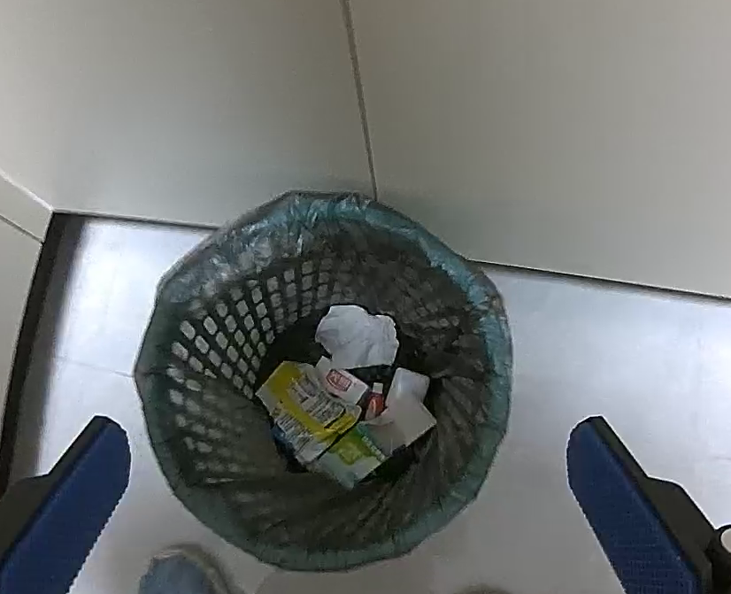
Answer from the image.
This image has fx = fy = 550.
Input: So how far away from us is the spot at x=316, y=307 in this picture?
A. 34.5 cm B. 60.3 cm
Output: B.
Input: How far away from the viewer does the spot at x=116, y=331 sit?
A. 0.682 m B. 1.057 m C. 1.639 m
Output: A.
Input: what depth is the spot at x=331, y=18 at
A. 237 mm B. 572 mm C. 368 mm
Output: A.
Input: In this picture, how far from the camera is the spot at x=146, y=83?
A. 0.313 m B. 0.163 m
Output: A.
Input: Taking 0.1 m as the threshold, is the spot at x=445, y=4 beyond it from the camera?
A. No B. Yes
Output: B.
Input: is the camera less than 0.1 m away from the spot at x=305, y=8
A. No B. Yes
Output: A.
